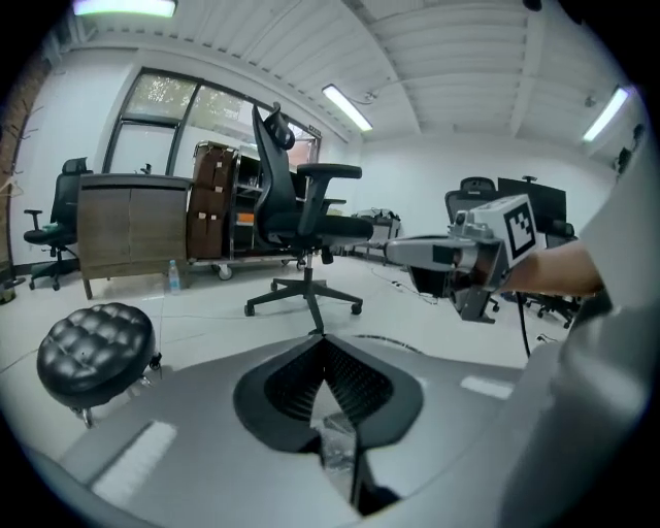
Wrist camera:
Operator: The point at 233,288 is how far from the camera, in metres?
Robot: Around 1.048 metres
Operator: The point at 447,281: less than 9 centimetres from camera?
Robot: No
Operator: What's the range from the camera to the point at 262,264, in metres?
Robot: Around 1.830 metres
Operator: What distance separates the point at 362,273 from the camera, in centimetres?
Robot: Around 197.3 centimetres
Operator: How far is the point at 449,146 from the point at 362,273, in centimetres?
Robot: Around 286.2 centimetres
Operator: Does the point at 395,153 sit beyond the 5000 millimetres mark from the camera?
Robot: No
